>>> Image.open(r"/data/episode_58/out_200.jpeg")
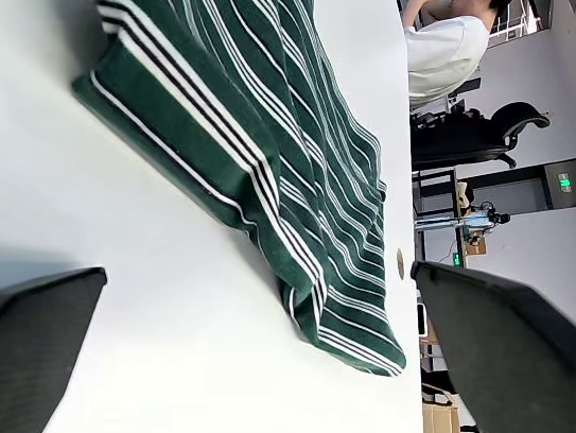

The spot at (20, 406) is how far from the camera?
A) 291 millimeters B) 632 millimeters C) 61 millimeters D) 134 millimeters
C
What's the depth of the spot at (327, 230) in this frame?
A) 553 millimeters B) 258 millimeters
B
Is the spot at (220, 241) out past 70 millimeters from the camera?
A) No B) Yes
B
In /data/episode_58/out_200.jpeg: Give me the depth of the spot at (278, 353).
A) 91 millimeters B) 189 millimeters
B
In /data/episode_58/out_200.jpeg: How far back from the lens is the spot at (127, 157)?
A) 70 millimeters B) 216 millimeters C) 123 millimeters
C
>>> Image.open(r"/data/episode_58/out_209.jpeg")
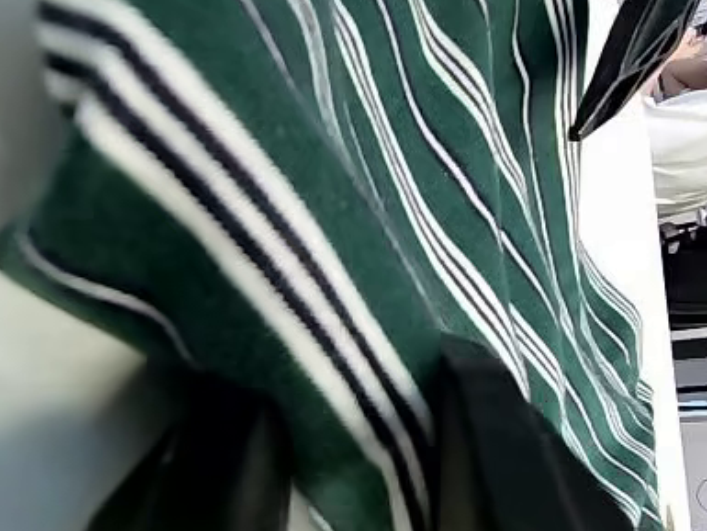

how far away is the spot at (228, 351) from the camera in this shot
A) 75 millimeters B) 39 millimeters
A
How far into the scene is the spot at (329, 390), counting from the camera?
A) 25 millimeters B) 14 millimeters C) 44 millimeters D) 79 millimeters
D
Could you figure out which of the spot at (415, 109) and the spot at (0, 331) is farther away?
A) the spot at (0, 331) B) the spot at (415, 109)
B
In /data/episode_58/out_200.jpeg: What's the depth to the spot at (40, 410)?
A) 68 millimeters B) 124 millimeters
A
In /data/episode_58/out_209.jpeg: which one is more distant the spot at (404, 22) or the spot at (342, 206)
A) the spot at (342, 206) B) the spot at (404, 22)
B
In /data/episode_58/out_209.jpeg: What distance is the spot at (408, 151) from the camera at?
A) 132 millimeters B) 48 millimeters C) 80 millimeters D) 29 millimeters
A
